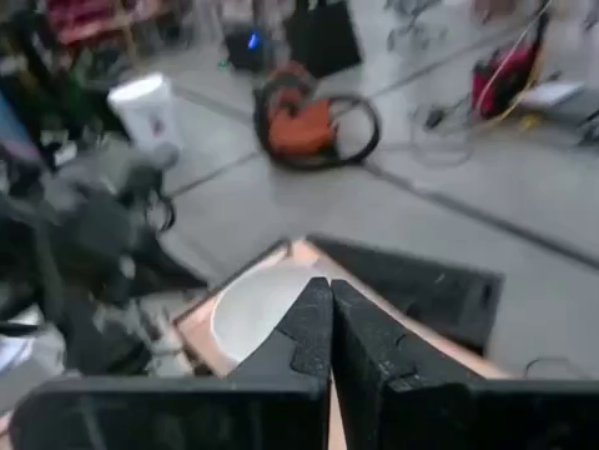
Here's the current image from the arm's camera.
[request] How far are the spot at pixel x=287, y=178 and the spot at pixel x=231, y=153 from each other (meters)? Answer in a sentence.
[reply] The Euclidean distance from the spot at pixel x=287, y=178 to the spot at pixel x=231, y=153 measures 0.67 meters.
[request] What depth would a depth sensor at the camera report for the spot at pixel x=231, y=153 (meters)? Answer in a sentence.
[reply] The spot at pixel x=231, y=153 lies at roughly 3.16 meters from the camera.
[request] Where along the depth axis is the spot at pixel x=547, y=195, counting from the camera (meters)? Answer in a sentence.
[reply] Relative to the camera, the spot at pixel x=547, y=195 sits at a depth of 2.19 meters.
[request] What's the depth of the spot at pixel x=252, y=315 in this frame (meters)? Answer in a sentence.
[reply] Looking through the camera, the spot at pixel x=252, y=315 is about 0.51 meters away.
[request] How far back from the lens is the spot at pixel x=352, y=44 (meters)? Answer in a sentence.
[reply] From the viewpoint of this photo, the spot at pixel x=352, y=44 is 4.03 meters away.
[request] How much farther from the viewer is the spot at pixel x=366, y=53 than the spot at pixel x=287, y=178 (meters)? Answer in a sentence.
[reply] The spot at pixel x=366, y=53 is more remote from the camera than the spot at pixel x=287, y=178 by 1.81 meters.
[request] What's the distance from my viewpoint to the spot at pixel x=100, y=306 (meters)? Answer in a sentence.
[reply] The spot at pixel x=100, y=306 appears at a camera distance of 0.33 meters.
